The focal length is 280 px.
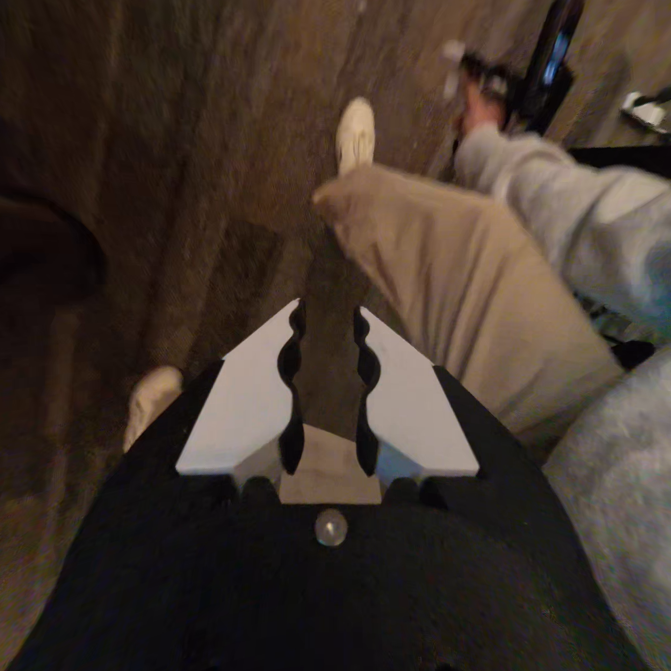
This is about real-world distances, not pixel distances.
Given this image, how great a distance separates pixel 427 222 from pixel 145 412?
0.825 meters

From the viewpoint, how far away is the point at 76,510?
0.949 m

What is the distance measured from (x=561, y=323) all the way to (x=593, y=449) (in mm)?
123

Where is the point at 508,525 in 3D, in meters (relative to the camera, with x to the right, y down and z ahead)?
(0.033, 0.037, 0.054)

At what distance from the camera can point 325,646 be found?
0.125 feet

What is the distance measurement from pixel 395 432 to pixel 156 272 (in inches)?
31.37

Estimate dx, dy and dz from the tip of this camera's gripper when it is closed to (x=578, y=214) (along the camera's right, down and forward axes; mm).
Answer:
(280, -125, 172)

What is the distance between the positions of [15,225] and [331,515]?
818 mm

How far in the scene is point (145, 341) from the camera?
2.516ft

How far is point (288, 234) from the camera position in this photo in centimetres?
78.9

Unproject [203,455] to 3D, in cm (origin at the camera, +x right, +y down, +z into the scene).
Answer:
(-3.1, 2.8, 6.6)

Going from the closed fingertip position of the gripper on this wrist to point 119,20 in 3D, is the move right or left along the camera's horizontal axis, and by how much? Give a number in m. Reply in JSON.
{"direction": "left", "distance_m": 0.374}

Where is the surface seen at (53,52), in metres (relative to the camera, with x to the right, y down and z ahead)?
(-0.476, -0.478, 0.476)

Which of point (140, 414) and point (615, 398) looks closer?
point (615, 398)

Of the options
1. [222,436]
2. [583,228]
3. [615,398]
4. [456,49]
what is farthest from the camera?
[456,49]

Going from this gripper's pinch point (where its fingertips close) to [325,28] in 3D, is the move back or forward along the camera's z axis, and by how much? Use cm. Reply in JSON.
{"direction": "forward", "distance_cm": 45.5}

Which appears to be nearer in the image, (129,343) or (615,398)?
(615,398)

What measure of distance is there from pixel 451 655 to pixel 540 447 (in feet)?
0.977

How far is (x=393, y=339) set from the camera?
0.107 meters

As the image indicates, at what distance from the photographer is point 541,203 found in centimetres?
35.7

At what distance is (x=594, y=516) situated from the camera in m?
0.170

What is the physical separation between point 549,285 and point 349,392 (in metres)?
1.020

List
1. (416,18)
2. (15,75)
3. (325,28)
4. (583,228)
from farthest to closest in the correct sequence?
(416,18) → (325,28) → (15,75) → (583,228)

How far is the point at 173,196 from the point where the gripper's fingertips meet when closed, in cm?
67.9

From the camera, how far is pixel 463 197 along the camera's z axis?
308 millimetres

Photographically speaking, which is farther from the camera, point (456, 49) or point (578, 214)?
point (456, 49)

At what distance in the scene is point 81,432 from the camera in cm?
81.8
